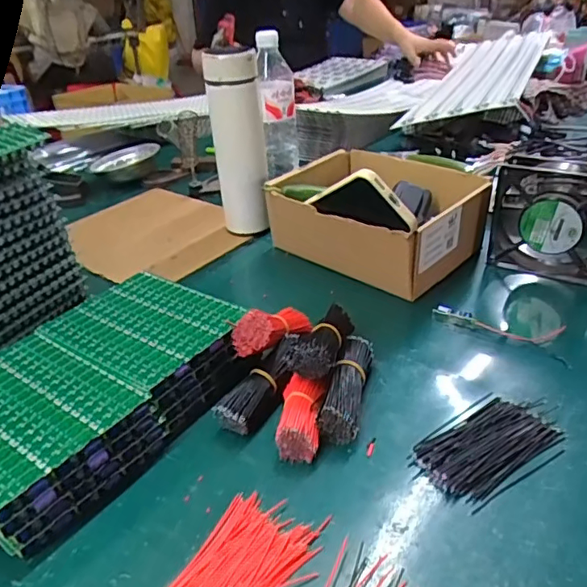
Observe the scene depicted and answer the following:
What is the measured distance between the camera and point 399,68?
1.468 meters

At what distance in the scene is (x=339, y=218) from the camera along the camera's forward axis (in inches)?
22.32

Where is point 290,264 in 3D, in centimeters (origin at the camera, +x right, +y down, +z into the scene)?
(-0.4, -3.7, 66.7)

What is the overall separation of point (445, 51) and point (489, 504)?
1346 mm

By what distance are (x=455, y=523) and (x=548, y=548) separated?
0.054 meters

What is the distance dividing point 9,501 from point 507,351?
16.11 inches

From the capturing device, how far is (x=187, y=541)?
342 millimetres

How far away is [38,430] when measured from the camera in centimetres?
36.6

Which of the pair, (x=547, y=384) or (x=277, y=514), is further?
(x=547, y=384)

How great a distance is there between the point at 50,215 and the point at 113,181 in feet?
1.250

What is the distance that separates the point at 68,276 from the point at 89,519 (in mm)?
274

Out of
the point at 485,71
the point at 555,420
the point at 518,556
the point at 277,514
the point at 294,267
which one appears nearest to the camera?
the point at 518,556

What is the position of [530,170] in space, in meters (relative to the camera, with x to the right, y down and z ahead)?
(0.241, -0.125, 0.545)

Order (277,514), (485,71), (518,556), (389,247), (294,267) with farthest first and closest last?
(485,71), (294,267), (389,247), (277,514), (518,556)

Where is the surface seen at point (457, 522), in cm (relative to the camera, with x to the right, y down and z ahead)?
(10.5, 14.7, 34.2)

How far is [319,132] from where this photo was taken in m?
0.951

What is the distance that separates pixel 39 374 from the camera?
41.5cm

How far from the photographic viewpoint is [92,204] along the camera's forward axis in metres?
0.849

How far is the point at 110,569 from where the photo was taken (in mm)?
331

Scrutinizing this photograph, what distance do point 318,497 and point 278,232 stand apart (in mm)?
363

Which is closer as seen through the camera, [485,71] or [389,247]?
[389,247]

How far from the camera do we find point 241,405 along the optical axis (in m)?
0.413

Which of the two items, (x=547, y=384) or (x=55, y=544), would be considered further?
(x=547, y=384)
